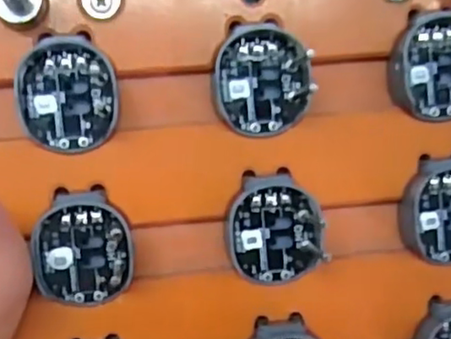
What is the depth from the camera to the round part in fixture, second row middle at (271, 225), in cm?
17.1
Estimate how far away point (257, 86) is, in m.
0.162
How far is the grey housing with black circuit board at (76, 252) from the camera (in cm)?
16.2
